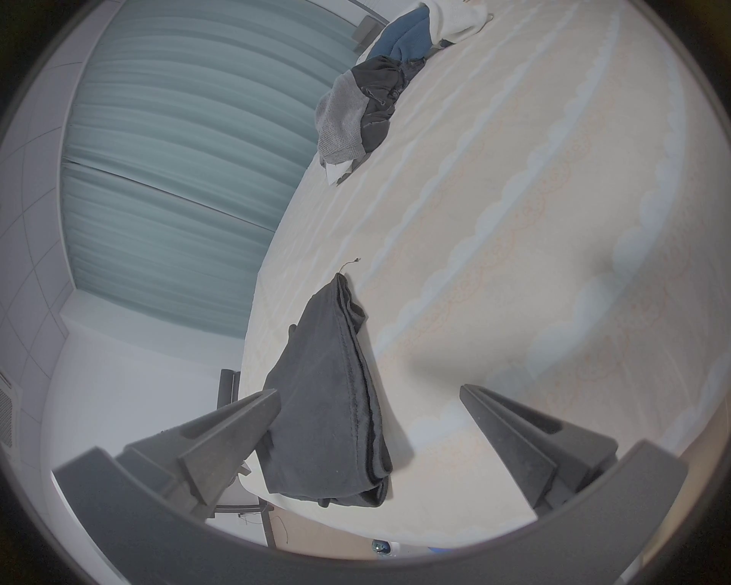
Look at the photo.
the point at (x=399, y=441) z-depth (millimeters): 115
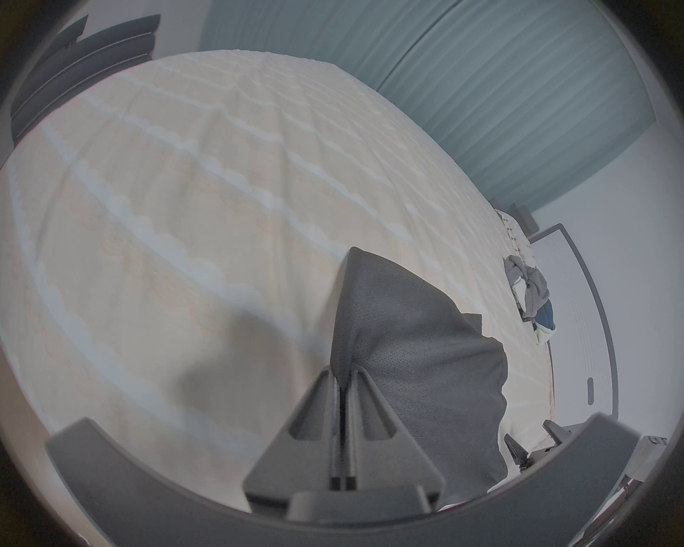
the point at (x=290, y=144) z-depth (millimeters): 179
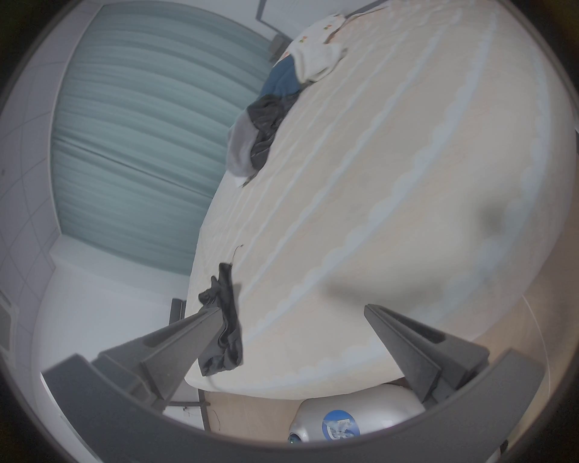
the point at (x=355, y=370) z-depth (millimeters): 88
